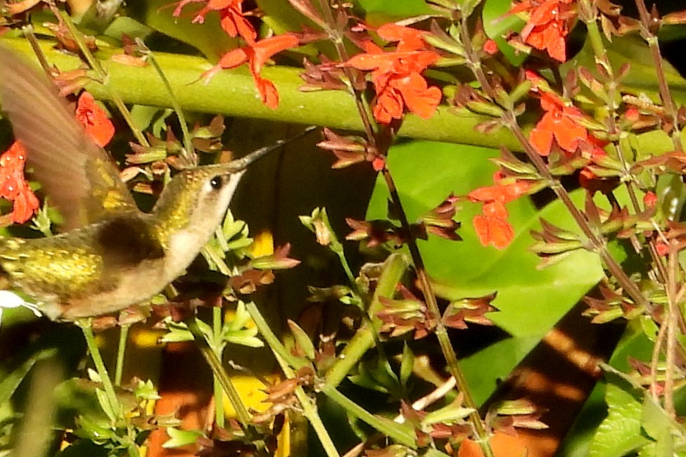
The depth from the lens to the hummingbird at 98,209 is 361 mm.
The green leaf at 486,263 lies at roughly 396 mm from the camera.
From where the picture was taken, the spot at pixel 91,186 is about 359 mm away.
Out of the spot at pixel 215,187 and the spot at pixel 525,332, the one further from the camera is the spot at pixel 525,332.
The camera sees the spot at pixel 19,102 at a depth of 332 mm.
